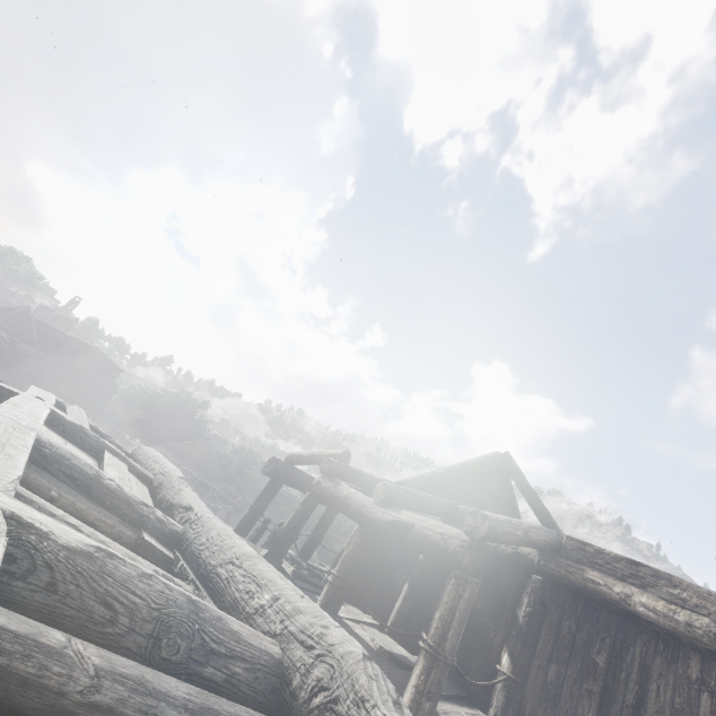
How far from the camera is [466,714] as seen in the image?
17.8 feet

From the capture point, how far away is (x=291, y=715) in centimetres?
197

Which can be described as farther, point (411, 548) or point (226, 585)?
point (411, 548)

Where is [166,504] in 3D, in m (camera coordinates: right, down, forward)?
(-2.52, 1.95, 4.73)

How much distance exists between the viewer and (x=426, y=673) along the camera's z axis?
4704 mm

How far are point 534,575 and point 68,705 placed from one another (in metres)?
7.15

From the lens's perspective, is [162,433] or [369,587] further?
[162,433]

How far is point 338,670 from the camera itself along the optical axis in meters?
2.03

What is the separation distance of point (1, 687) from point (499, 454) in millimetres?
14266

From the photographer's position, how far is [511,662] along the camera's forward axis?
5.91m

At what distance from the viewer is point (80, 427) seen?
202 inches

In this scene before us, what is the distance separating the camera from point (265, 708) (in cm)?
201

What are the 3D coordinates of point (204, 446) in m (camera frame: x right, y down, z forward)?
(-17.82, 10.59, 41.97)

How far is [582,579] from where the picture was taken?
5954 mm

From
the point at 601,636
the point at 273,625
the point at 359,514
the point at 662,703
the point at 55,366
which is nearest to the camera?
the point at 273,625

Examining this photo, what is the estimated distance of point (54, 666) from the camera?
4.17ft

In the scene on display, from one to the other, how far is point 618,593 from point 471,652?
2713 mm

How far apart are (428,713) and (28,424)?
18.4 feet

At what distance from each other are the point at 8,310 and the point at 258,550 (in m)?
45.3

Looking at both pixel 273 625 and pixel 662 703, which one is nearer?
pixel 273 625

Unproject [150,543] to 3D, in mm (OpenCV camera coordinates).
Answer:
(-1962, 1780, 3405)

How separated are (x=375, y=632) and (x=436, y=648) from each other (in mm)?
2807

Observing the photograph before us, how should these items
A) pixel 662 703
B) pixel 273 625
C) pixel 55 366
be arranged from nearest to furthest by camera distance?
pixel 273 625
pixel 662 703
pixel 55 366
